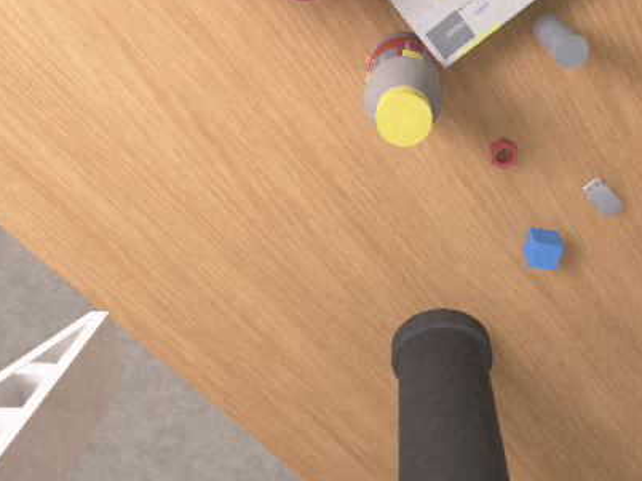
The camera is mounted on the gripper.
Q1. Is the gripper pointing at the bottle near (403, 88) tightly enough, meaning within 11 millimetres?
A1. No.

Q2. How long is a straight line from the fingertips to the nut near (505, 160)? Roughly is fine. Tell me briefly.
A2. Looks like 337 millimetres.

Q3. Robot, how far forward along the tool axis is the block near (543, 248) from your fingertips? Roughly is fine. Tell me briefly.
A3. The block near (543, 248) is 292 millimetres ahead.

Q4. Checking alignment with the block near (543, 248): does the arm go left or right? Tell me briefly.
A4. Right, no doubt.

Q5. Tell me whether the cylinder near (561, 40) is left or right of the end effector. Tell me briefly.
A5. My answer: right.

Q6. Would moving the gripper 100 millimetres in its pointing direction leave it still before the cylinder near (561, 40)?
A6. Yes.

